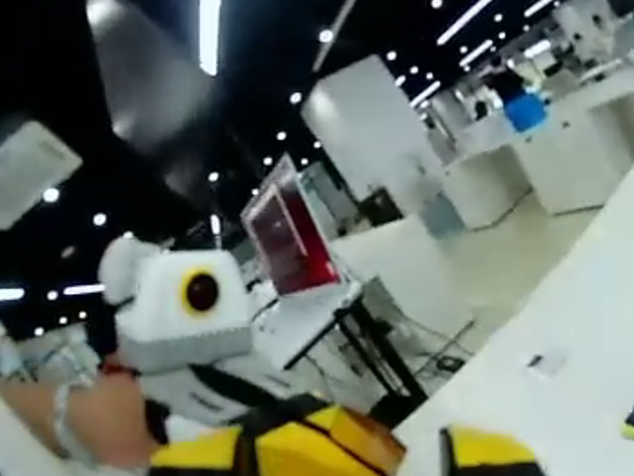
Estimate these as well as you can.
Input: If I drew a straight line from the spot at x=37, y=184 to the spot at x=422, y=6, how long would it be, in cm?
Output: About 450 cm.
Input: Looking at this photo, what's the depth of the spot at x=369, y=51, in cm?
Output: About 465 cm.
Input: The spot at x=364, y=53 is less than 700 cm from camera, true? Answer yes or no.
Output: Yes.
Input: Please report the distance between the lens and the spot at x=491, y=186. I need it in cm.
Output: About 341 cm.
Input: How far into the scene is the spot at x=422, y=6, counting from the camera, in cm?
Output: About 398 cm.
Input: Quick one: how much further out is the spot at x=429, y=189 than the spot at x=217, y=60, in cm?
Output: About 150 cm.
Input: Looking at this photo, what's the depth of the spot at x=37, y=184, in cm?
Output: About 224 cm.
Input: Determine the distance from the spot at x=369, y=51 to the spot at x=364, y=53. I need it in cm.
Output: About 8 cm.
